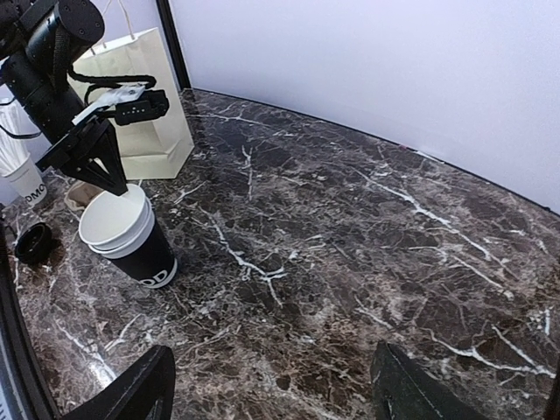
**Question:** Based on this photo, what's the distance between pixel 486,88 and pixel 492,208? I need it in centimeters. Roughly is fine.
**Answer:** approx. 20 cm

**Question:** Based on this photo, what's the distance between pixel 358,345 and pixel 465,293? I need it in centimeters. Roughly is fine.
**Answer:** approx. 16 cm

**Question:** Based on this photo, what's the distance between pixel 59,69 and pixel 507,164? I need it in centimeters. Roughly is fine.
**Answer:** approx. 67 cm

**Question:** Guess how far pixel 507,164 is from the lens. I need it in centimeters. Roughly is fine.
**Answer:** approx. 43 cm

